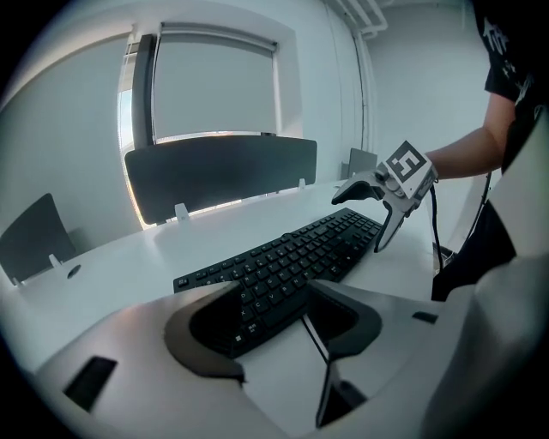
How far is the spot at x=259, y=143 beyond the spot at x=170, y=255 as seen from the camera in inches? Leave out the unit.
8.0
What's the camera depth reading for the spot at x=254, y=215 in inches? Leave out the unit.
15.2
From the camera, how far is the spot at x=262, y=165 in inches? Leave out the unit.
18.6
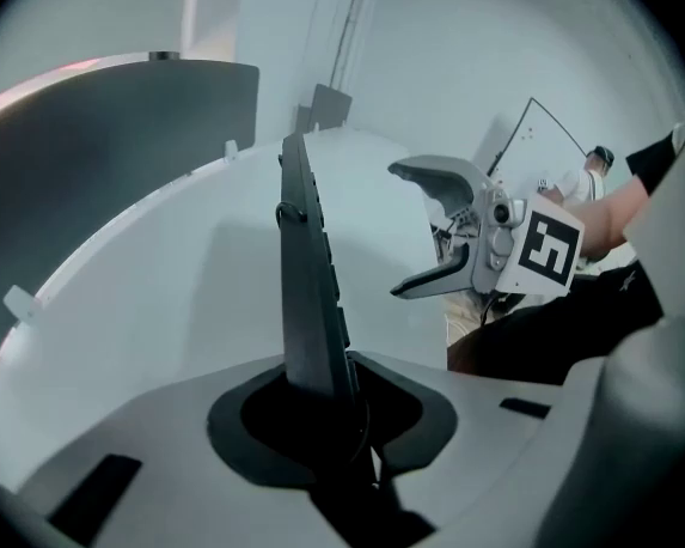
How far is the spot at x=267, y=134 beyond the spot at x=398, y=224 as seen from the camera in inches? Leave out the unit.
7.2
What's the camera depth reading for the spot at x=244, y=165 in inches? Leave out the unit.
14.9
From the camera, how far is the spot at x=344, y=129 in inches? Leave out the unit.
42.5
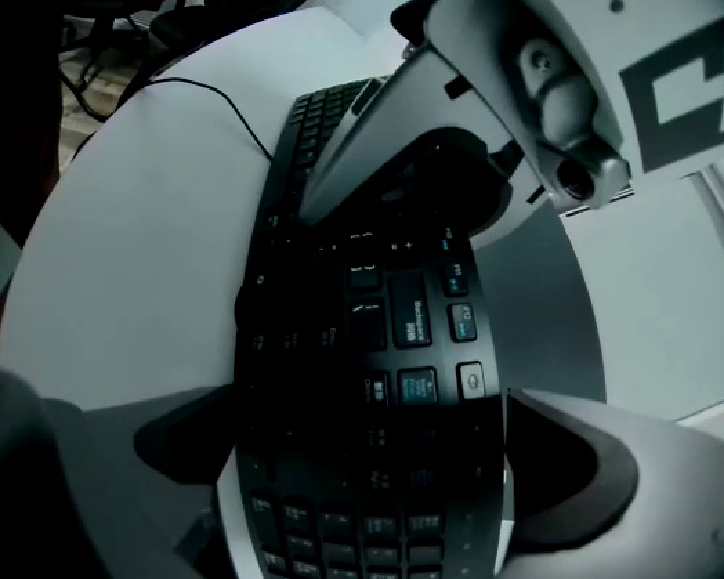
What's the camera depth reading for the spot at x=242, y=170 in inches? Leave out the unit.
5.5
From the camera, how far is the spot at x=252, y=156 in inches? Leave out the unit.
5.8
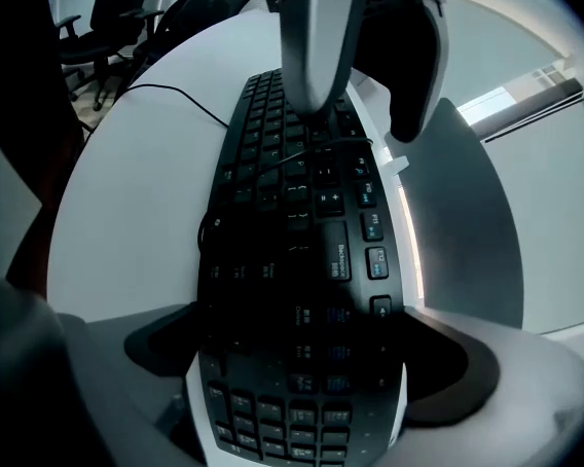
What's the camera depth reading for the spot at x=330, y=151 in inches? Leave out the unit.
4.3
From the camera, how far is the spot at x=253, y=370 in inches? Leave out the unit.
3.3
